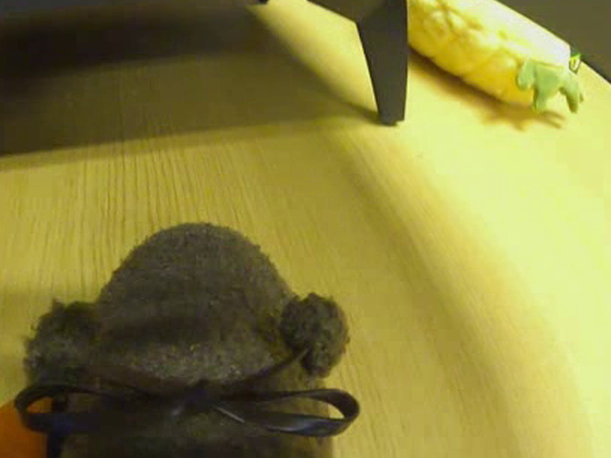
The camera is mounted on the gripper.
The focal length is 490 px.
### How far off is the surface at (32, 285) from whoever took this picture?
Around 0.199 metres.

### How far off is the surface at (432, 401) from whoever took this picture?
Around 0.205 metres.

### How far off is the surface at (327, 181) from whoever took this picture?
Around 0.290 metres.

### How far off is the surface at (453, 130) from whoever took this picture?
Around 0.357 metres.

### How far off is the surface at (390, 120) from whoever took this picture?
Around 0.342 metres.

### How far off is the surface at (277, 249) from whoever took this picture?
Around 0.247 metres.

